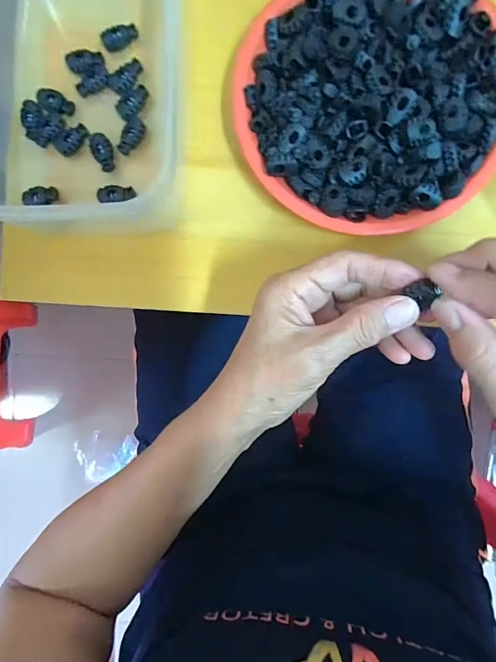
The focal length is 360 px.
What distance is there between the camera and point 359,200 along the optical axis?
258 mm

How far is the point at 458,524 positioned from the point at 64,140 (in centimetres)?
50.5

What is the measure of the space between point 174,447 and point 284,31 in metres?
0.296

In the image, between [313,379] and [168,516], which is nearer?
[313,379]

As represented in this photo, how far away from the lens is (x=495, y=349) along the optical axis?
0.176 metres

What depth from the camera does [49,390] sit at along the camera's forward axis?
2.936ft

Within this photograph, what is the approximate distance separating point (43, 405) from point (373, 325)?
92.5 cm

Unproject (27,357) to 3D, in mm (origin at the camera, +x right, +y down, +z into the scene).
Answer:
(-512, 62, 847)

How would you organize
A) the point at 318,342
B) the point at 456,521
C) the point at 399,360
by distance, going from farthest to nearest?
the point at 456,521, the point at 399,360, the point at 318,342

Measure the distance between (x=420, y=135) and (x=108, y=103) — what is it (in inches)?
9.25

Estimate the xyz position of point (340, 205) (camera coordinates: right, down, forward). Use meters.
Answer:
(0.066, -0.090, 0.263)

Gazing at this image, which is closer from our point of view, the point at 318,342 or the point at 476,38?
the point at 318,342

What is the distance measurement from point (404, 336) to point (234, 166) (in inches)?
7.44

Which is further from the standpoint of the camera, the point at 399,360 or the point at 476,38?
the point at 476,38

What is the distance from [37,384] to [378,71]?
91.9cm

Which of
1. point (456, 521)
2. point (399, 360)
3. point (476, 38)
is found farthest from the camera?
point (456, 521)

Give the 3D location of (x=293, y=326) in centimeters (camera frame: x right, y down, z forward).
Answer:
(2.5, -0.2, 20.2)

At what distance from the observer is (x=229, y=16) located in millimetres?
298

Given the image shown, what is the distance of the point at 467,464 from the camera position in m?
0.407

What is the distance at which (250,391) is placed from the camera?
7.97 inches

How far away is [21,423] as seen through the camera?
825mm

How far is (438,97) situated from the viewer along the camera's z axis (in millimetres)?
245

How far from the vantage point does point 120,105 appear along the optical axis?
0.287 metres
